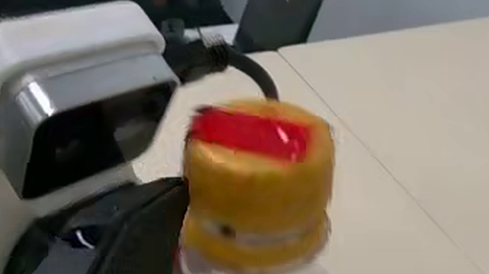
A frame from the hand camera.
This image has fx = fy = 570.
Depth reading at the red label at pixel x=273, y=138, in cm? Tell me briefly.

The red label at pixel x=273, y=138 is at a depth of 11.0 centimetres.

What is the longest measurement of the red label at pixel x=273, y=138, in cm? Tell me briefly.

The longest side of the red label at pixel x=273, y=138 is approximately 2.3 centimetres.

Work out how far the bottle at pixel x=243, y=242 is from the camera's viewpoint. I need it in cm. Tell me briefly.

The bottle at pixel x=243, y=242 appears at a camera distance of 11.1 centimetres.

